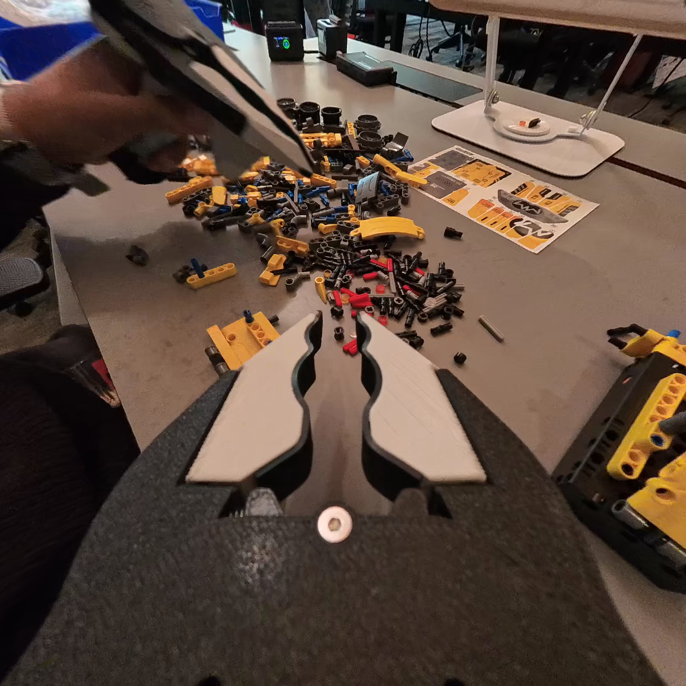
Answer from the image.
### Which lies at a shorter distance from the camera: the printed sticker sheet seen at <501, 197> or the grey bench seen at <556, 297>? Reply in plain English.
The grey bench is in front.

### What's farther from the viewpoint: the spot at pixel <289, 438> or the spot at pixel <251, 584>? Reply in plain English.
The spot at pixel <289, 438> lies farther out.

### How far is the spot at pixel <612, 107> beyond the spot at pixel <629, 491> as seen from the camera? Reply in plain English.
92.5 inches, approximately.

### distance from camera to the spot at pixel <303, 291>? Reply in plain English.
The depth is 9.4 inches.

### Tell which is farther away: the spot at pixel <538, 62> or the spot at pixel <470, 132>. Reply in plain English.
Farther: the spot at pixel <538, 62>

### Now find how far the grey bench seen at <556, 297> is from the printed sticker sheet seen at <501, 197>. Reply in plain English.
About 6.0 inches.

